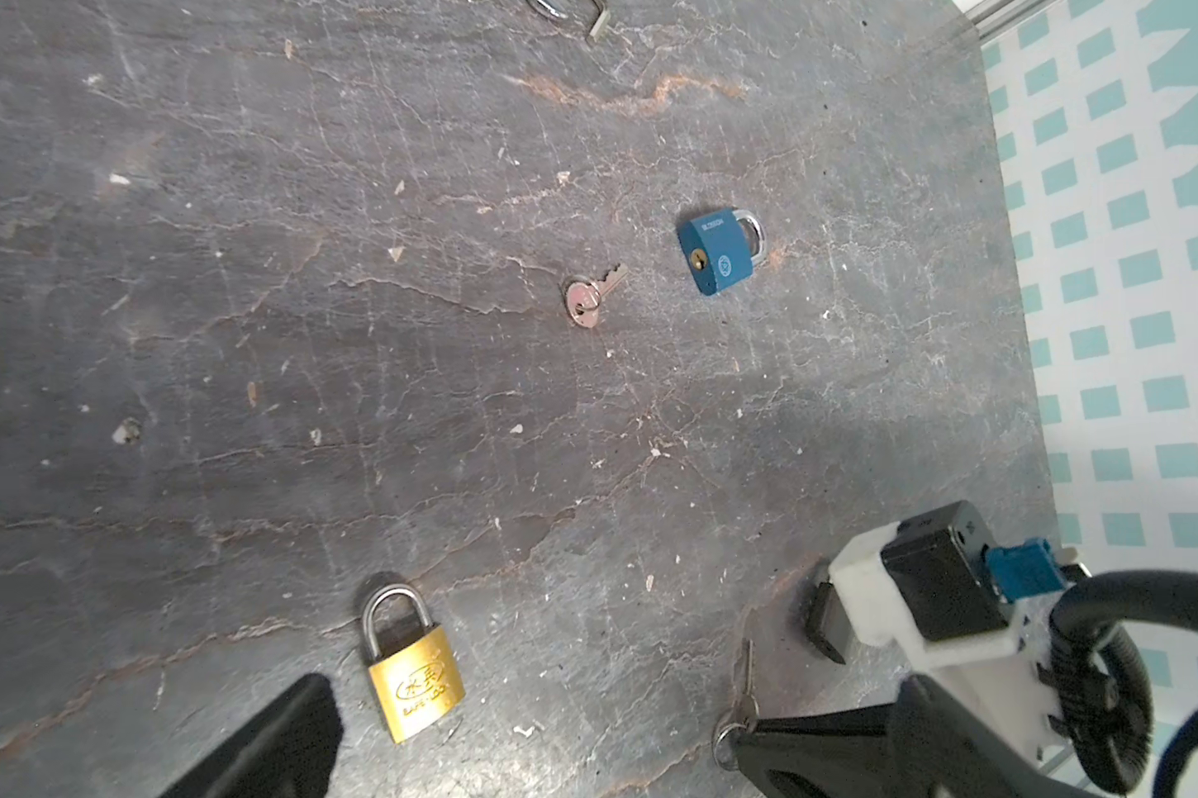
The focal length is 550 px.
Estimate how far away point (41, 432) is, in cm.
14.2
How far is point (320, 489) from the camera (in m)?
0.177
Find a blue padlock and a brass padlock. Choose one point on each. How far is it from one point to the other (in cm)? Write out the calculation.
Blue padlock: at (724, 253), depth ≈ 29.2 cm
Brass padlock: at (415, 676), depth ≈ 17.5 cm
Offset across the image ≈ 19.5 cm
Depth offset = 29.2 - 17.5 = 11.7 cm
Straight-line distance = sqrt(offset across the image^2 + depth offset^2) = sqrt(19.5^2 + 11.7^2) = 22.7 cm
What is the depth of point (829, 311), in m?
0.369
